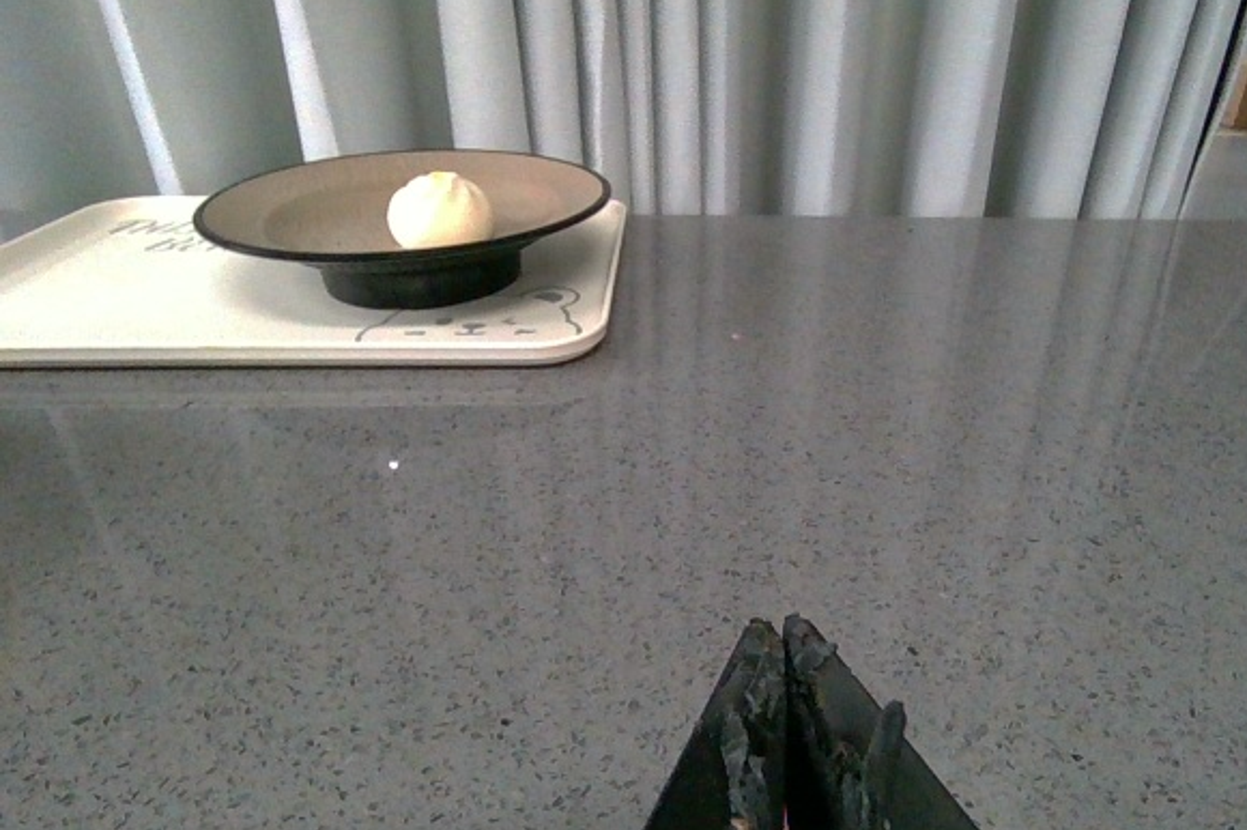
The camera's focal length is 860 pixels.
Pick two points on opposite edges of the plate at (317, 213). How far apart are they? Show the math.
True span ~ 18.5 cm
Edge pixels: (196, 230), (562, 230)
Span in pixels = 562 - 196 = 366 px
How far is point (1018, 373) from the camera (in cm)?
41.4
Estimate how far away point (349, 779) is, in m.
0.206
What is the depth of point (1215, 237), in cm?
62.5
